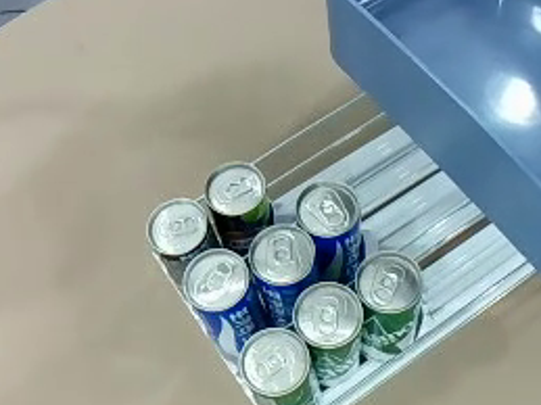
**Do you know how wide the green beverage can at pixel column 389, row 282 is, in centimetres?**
4.2 centimetres.

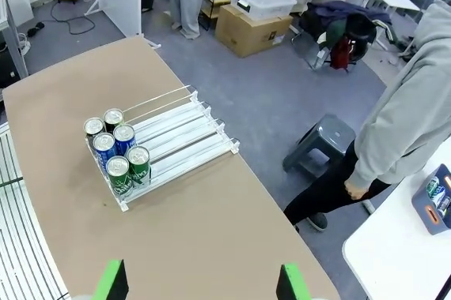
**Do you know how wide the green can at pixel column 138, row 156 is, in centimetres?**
4.9 centimetres.

